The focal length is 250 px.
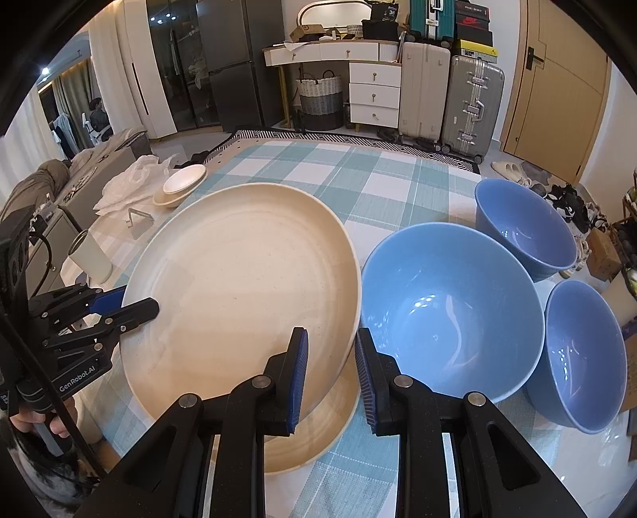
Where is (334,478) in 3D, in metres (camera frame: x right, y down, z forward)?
(0.004, 0.198, 0.180)

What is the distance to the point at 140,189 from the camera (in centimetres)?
67.6

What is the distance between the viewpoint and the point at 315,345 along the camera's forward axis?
0.15 metres

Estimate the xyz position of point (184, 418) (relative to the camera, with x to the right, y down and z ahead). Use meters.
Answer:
(-0.044, 0.042, 0.054)

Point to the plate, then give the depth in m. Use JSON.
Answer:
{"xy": [239, 287], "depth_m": 0.170}

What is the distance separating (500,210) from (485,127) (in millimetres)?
1590

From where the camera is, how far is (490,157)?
1612mm

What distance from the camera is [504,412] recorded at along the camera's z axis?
0.646 ft

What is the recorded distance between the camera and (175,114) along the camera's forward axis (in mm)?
2180

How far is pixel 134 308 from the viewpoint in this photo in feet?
0.48

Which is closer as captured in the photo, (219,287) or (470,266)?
(219,287)

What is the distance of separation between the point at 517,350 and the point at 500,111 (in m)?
2.51

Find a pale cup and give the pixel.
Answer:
[90, 259]

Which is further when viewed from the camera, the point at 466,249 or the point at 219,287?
the point at 466,249

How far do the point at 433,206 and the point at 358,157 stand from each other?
22.7 cm

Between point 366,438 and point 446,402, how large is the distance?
0.18 meters

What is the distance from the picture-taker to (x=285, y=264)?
0.563ft

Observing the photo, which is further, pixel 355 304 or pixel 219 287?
pixel 219 287

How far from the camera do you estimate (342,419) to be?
0.20 m
